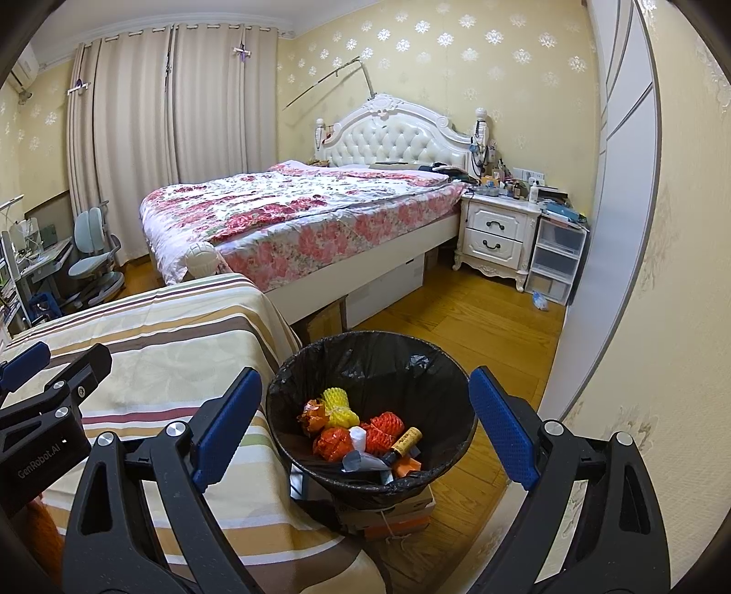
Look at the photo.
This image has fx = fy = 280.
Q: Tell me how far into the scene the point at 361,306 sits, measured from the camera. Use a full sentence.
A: The camera's distance to the point at 361,306 comes out to 1.38 m.
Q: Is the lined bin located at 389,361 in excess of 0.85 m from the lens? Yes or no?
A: no
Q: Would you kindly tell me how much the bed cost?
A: I'm sorry, but the photo can't show what the bed cost.
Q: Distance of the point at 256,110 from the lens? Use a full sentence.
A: Along the camera's viewing axis, the point at 256,110 is 2.61 m out.
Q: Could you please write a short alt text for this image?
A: Wide-angle view of a bedroom with robotic gripper fingers in the foreground.
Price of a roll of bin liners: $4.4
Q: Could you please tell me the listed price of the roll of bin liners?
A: It is $4.4.
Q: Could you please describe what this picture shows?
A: A gripper with blue pads is held over a black-lined bin containing colourful items, in a bedroom with a floral-covered bed, a white nightstand and long curtains.
